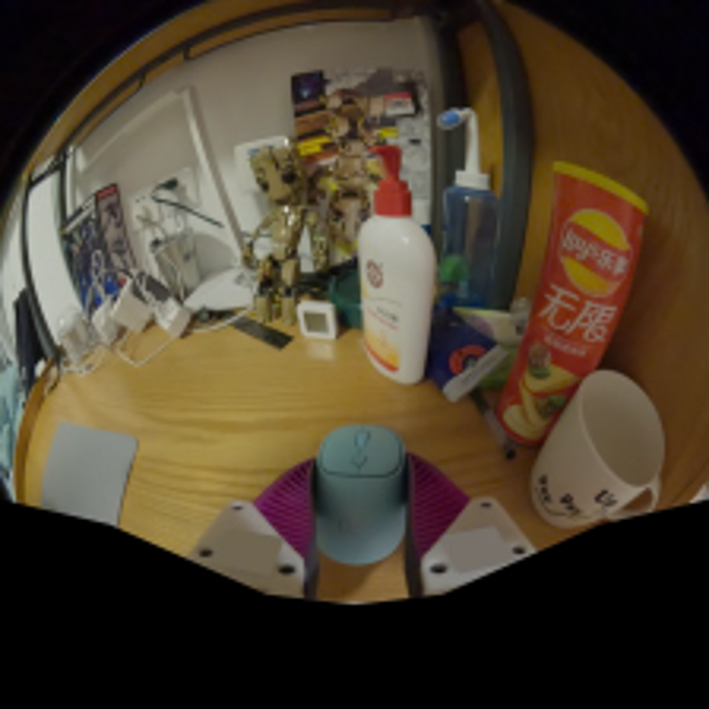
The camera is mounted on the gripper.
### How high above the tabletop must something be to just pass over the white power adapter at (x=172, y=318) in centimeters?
It reaches 4.4 cm.

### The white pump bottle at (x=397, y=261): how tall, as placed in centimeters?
Its top is 17.8 cm up.

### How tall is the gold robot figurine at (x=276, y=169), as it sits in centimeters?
It's 21.5 cm tall.

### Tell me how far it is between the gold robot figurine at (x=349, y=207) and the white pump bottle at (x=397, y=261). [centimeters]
Somewhere around 24.0 cm.

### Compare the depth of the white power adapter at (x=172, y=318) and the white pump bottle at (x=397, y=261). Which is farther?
The more distant is the white power adapter.

